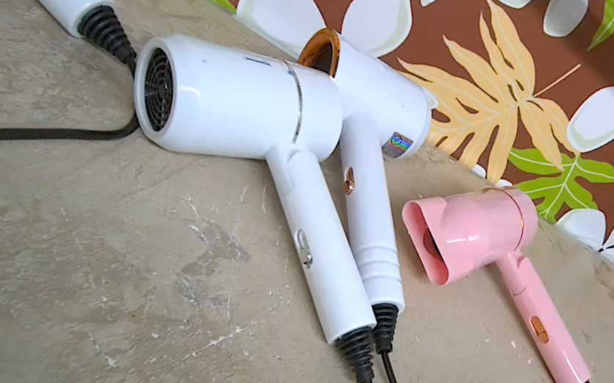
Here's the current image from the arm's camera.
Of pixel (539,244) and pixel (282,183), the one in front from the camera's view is pixel (282,183).
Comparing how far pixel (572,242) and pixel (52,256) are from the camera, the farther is pixel (572,242).
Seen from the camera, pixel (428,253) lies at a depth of 15 inches.
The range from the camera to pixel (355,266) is 13 inches.
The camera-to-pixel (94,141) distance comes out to 13 inches.
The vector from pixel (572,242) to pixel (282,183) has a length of 19 inches.
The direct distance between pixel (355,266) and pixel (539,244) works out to 14 inches.
